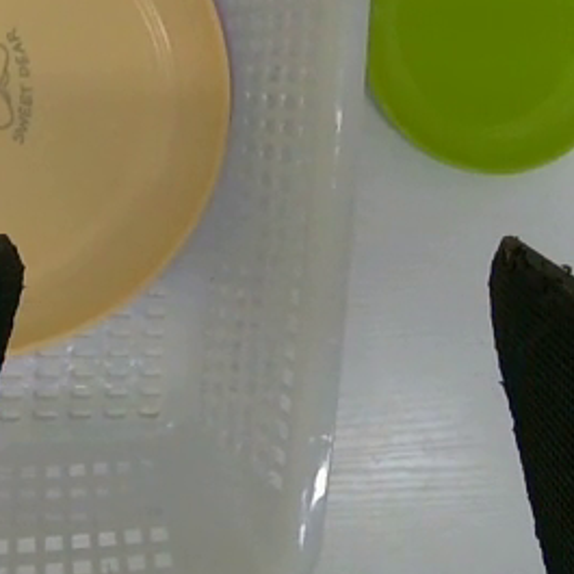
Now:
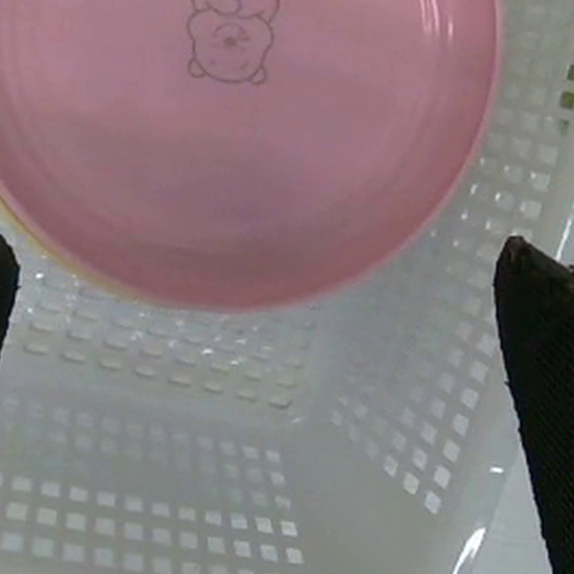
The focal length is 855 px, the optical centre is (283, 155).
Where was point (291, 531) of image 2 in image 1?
[161, 536]
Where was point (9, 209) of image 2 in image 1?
out of view
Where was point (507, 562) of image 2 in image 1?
[414, 505]
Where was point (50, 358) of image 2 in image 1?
out of view
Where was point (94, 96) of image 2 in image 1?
out of view
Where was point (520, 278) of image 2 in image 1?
on the gripper
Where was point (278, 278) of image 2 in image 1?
[79, 307]
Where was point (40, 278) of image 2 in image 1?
out of view
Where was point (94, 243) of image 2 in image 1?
out of view
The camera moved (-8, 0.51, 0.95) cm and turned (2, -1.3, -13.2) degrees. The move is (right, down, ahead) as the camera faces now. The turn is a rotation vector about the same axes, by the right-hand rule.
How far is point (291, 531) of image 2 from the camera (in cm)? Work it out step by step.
In image 1: (161, 536)
Lens distortion: small
Without the rotation = (161, 536) rotated by (-2, 1.3, 13.2) degrees = (91, 534)
Shift in x = 91 - 291 = -200 px
Pixels from centre = 91 - 283 = -192 px
Depth = (focal length · move right - pixels from centre · move ahead) / shift = (855 · (-8) - (-192) · 0.95) / (-200) = (-6840 - (-182.4)) / (-200) = -6657.6 / (-200) = 33.3 cm
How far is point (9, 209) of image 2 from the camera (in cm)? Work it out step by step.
In image 1: out of view, so can't triangulate
Estimated depth ≈ 27.6 cm
